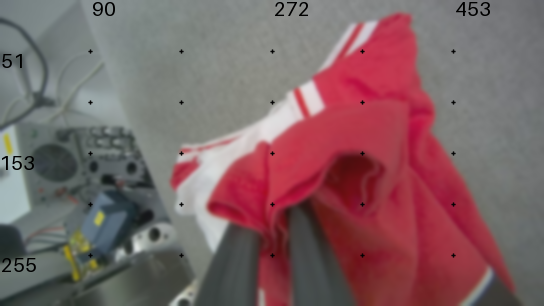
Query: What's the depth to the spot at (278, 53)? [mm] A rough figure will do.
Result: That's 146 millimeters.
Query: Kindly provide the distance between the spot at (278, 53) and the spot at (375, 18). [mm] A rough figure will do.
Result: About 67 millimeters apart.
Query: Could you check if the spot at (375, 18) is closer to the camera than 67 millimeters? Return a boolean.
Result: false
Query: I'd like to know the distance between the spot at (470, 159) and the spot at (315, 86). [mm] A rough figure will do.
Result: They're about 98 millimeters apart.
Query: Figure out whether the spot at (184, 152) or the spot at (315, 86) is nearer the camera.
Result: The spot at (315, 86) is nearer.
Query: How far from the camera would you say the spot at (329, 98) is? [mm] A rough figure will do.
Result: It's roughly 129 millimeters from the lens.
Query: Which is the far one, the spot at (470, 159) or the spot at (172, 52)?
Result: The spot at (172, 52).
